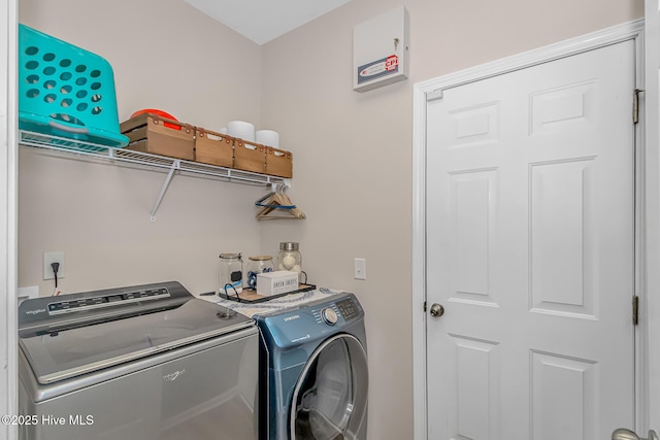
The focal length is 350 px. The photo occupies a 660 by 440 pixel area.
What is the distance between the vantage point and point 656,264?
86cm

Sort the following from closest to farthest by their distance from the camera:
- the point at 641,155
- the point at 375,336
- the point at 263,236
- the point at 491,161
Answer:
the point at 641,155, the point at 491,161, the point at 375,336, the point at 263,236

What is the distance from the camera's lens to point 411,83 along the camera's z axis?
1733 mm

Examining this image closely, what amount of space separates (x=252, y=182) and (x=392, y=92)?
3.41 ft

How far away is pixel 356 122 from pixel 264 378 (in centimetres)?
136

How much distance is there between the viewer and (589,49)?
1.32 m

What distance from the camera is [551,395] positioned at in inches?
54.3

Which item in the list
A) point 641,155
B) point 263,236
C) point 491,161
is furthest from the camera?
point 263,236

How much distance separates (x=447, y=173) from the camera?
163 centimetres

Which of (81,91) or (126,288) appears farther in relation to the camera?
(126,288)

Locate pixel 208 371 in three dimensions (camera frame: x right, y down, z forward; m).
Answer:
(-0.41, 0.51, 1.17)

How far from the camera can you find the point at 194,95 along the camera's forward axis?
6.46 ft

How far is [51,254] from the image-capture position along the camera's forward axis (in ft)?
4.68

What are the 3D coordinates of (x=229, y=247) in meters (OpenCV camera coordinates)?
(-0.62, 0.17, 2.14)

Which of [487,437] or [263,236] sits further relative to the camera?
[263,236]

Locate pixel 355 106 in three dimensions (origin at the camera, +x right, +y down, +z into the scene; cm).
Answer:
(14, -63, 193)

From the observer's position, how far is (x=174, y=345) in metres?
1.10

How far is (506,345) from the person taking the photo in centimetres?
147

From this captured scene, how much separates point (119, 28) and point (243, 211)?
1135 mm

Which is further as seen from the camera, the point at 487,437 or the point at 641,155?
the point at 487,437

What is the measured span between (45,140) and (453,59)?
175 cm

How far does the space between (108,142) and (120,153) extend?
167 mm

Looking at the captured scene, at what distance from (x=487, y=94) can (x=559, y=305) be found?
36.8 inches
